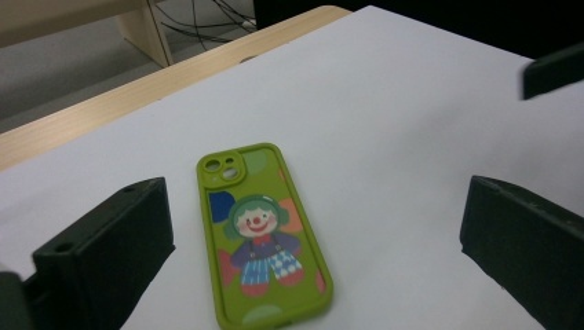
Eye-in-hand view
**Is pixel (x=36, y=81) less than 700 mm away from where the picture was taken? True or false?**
false

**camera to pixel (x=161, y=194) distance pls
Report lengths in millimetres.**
85 mm

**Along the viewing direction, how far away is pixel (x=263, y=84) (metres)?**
0.367 m

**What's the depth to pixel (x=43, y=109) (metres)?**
1.439 m

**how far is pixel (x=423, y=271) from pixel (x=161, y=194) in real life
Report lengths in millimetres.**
192 mm

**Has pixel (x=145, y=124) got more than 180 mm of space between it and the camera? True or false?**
true

